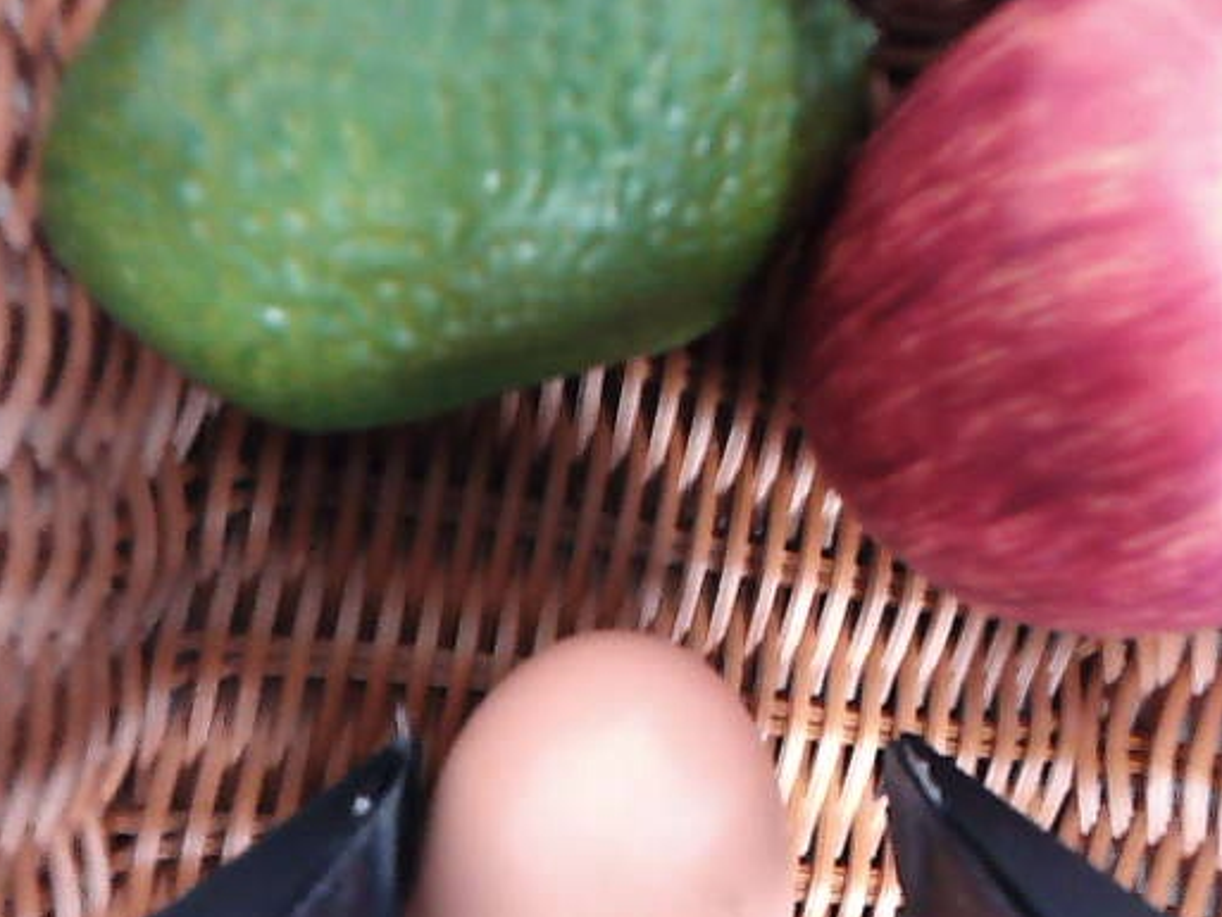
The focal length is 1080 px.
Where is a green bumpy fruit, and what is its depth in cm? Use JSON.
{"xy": [446, 167], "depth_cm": 9.1}
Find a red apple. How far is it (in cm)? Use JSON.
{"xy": [1111, 298], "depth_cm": 8.7}
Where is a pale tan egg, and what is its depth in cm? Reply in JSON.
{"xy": [596, 880], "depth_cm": 10.8}
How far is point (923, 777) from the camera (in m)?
0.113
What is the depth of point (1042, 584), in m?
0.105
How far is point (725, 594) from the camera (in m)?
0.151
